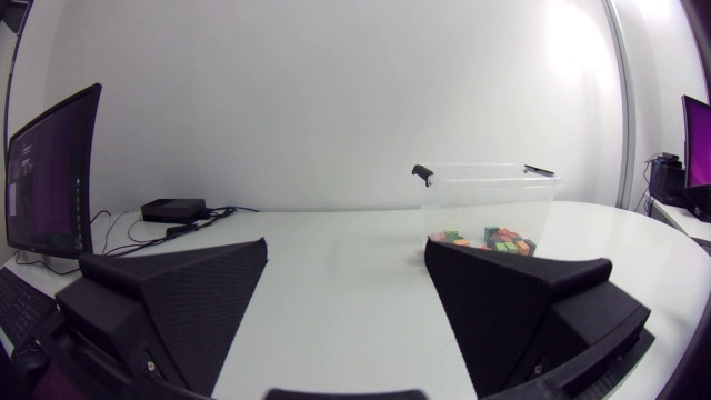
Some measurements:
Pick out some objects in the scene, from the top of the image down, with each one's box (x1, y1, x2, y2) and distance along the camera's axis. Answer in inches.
clear plastic bin: [412, 164, 562, 256]; 14.6 in
black box: [141, 199, 206, 224]; 26.7 in
black cable: [103, 207, 241, 257]; 29.9 in

